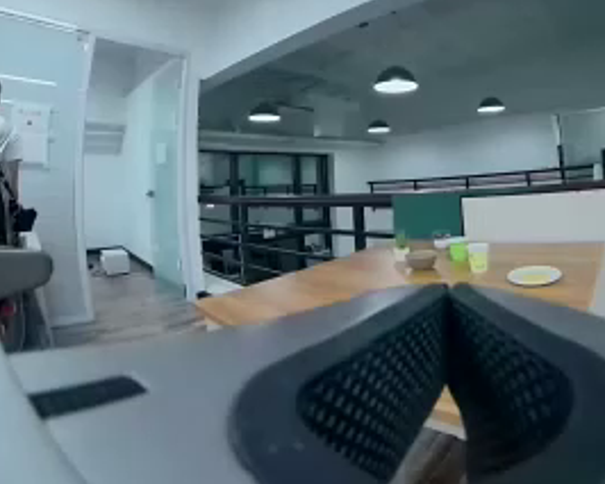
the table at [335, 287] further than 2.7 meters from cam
No
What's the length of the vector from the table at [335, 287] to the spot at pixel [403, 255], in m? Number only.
0.33
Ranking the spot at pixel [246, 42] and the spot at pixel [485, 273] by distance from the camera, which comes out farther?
spot at pixel [246, 42]
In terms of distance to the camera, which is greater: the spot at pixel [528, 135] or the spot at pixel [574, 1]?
spot at pixel [528, 135]
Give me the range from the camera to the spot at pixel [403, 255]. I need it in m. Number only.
1.32
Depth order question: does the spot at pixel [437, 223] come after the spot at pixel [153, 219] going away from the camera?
No
